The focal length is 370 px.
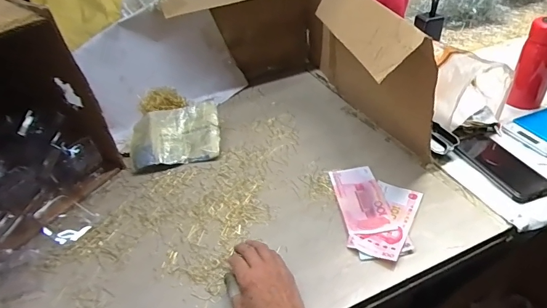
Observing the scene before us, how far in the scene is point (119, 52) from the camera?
0.811 meters

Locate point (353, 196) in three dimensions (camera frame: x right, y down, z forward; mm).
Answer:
(135, 71, 619)

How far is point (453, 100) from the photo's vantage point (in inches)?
26.68

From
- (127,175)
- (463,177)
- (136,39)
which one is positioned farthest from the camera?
(136,39)

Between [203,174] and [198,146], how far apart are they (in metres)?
0.072

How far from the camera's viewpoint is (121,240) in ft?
2.002

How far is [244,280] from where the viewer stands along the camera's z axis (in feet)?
1.492

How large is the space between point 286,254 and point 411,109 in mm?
323

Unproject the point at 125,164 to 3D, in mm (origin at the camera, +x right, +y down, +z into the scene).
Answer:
(-314, 23, 773)

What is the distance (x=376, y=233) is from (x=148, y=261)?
1.171ft

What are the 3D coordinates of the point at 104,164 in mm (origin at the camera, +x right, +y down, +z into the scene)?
(-329, 20, 712)

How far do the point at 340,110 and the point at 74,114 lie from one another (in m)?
0.550

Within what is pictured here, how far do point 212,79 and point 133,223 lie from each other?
47.2cm

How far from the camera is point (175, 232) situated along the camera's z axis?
2.005 feet

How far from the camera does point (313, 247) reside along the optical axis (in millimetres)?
557

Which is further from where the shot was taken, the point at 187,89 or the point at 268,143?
the point at 187,89

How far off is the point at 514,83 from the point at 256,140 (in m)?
0.565

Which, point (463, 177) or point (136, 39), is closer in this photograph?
point (463, 177)

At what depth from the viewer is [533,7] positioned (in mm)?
1221

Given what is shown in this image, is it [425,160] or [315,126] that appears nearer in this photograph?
[425,160]

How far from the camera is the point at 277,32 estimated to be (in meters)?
0.977

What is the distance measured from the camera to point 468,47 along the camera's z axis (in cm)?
105.1

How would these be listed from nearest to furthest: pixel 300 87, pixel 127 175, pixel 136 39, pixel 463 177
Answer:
pixel 463 177 < pixel 127 175 < pixel 136 39 < pixel 300 87
